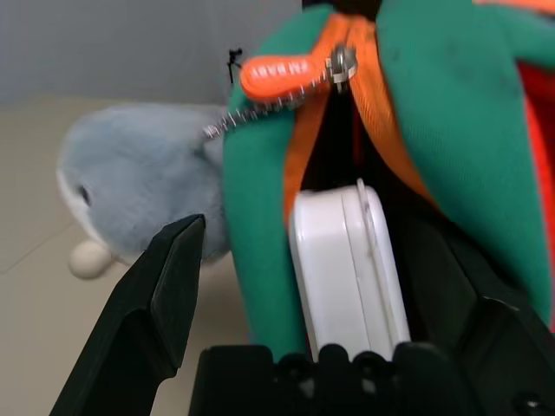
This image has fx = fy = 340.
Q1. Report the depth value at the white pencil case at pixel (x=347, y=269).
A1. 11.1 cm

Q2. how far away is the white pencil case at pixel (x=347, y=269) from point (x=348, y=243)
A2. 0.9 cm

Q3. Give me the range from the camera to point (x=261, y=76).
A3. 11.0 cm

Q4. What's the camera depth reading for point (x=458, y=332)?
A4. 8.0 cm

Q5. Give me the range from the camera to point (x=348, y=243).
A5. 11.1 cm

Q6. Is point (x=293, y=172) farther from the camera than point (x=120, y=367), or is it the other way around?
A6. point (x=293, y=172)

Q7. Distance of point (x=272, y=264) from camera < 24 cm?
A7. yep

